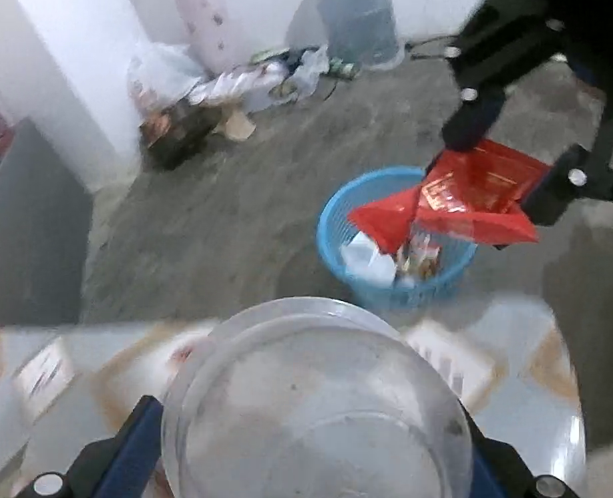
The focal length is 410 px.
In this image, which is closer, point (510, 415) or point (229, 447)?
point (229, 447)

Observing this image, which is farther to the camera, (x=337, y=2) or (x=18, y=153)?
(x=337, y=2)

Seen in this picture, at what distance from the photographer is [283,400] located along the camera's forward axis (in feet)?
0.28

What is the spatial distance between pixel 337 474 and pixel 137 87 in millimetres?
1497

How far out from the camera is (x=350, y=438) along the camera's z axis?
0.259 feet

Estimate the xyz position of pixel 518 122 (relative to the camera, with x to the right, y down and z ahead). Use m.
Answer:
(0.606, -0.381, 1.042)

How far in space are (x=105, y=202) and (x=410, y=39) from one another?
4.196ft

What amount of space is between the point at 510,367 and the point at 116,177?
4.517ft

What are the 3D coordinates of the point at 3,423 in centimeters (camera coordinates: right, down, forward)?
(-26.7, 14.4, 26.6)

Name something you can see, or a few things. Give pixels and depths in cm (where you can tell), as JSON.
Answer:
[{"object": "patterned table", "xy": [554, 384], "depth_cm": 20.1}, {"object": "red wrapper", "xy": [467, 191], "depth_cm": 16.4}, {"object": "blue basket", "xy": [334, 224], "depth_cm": 67.9}, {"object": "clear plastic cup", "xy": [317, 478]}]

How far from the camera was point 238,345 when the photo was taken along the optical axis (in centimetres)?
9.4

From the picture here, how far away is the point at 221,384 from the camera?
9.0cm

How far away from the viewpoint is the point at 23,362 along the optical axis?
0.30m

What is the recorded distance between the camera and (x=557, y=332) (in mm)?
221

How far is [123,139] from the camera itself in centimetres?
127.4

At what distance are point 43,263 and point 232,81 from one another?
0.83 meters

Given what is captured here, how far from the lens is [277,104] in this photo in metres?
1.31

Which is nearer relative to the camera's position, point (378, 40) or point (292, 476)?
point (292, 476)
